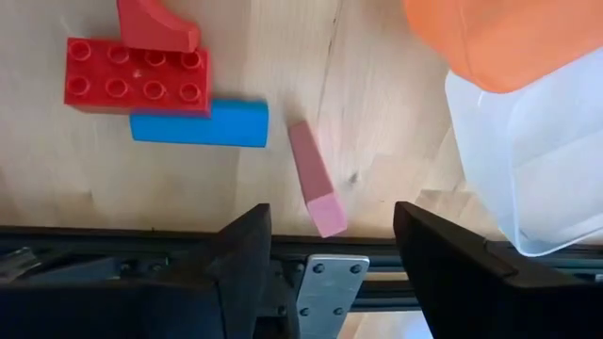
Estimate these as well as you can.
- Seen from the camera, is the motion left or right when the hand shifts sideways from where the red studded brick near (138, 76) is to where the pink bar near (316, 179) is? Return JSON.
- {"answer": "right"}
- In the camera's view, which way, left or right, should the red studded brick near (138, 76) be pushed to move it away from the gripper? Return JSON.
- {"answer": "left"}
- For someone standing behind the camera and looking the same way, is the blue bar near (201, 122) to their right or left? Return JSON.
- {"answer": "left"}
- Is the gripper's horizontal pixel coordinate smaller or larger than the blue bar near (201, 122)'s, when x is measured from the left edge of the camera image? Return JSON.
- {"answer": "larger"}
